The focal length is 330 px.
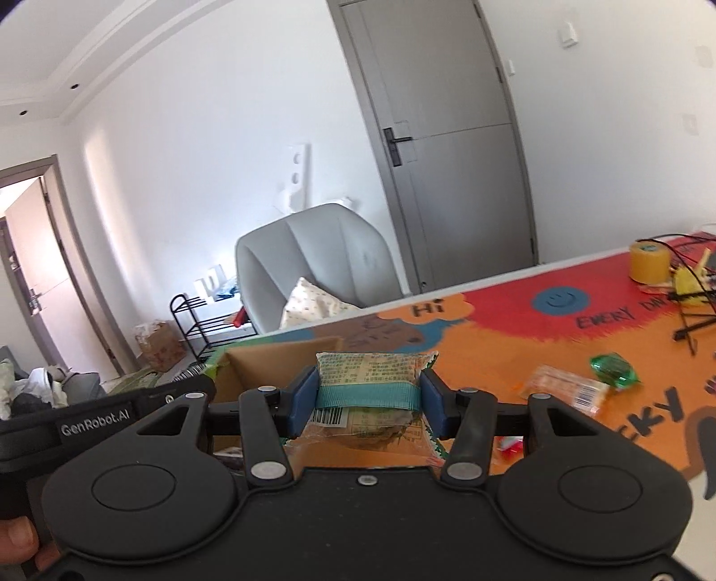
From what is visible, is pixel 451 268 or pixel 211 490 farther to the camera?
pixel 451 268

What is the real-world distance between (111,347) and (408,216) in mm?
2647

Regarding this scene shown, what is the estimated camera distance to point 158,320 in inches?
91.55

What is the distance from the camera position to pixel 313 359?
0.349 meters

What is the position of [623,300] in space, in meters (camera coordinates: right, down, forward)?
(0.382, 0.008, 0.392)

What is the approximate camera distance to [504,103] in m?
1.611

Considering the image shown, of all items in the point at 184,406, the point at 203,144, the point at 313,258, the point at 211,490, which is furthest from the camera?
the point at 203,144

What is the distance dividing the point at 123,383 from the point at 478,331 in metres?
2.897

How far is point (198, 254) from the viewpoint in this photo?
2.106 m

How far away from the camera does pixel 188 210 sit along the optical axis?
1983 mm

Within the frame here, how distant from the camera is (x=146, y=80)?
5.207 feet

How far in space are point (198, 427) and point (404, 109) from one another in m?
1.953

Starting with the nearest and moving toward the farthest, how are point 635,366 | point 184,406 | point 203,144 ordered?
point 184,406
point 635,366
point 203,144

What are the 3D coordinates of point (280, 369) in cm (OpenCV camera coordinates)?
(-9.8, 8.4, 36.2)

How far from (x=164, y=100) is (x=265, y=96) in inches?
30.43

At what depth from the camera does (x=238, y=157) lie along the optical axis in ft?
6.006

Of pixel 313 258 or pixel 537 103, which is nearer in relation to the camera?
pixel 313 258

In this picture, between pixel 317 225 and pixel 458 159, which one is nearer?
pixel 317 225

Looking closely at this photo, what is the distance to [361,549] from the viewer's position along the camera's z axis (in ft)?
0.127

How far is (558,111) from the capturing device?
3.686 ft

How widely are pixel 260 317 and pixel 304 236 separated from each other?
0.986ft

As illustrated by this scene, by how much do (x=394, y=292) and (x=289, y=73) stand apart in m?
1.521

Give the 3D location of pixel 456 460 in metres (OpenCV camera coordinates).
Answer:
(0.018, 0.034, 0.060)
